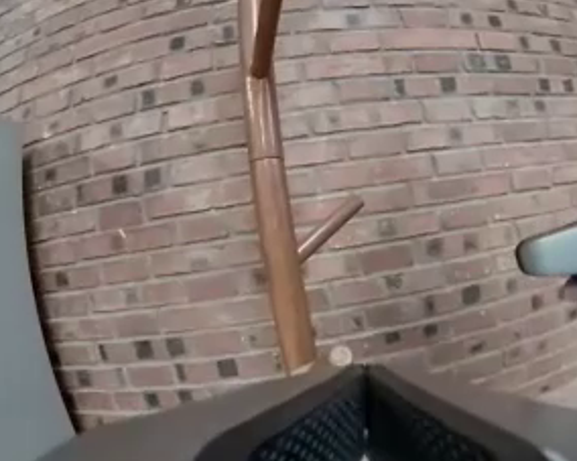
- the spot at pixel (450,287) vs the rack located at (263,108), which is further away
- the spot at pixel (450,287)
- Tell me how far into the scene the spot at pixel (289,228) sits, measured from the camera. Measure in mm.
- roughly 272 millimeters
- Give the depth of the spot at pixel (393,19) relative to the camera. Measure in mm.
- roughly 576 millimeters
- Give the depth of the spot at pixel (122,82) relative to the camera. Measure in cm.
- roughly 64.7 centimeters
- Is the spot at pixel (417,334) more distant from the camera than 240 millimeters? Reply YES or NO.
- YES
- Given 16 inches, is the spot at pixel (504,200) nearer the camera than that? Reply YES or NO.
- NO
